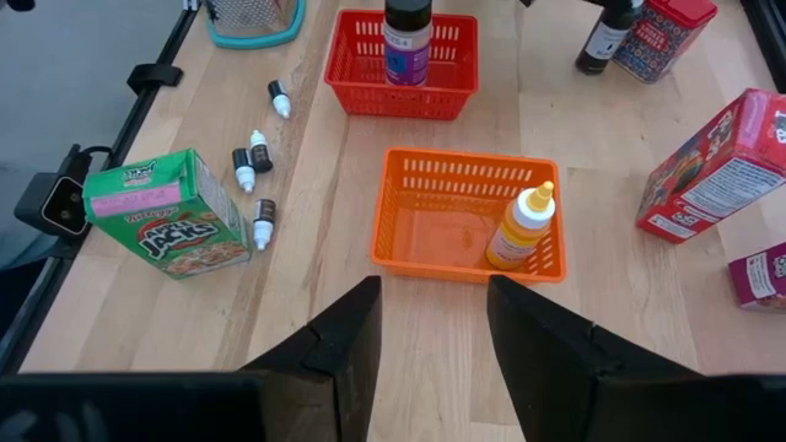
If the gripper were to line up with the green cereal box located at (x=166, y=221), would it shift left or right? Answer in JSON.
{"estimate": "left"}

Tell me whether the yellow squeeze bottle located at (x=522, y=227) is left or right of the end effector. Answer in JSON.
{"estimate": "right"}

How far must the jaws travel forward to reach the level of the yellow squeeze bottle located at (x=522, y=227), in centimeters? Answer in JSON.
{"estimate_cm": 17.6}

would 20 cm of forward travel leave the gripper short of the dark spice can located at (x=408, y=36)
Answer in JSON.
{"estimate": true}

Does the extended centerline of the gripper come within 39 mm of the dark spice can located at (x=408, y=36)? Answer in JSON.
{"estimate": false}

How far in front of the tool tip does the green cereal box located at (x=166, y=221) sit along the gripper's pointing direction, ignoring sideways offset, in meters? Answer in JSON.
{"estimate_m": 0.169}

